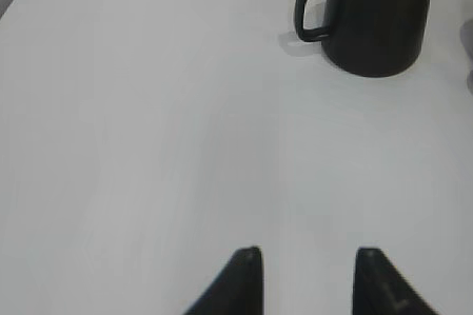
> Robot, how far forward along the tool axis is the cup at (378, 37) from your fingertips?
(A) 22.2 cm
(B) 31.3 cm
B
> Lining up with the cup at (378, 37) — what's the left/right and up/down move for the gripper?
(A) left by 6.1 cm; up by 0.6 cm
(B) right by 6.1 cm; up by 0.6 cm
B
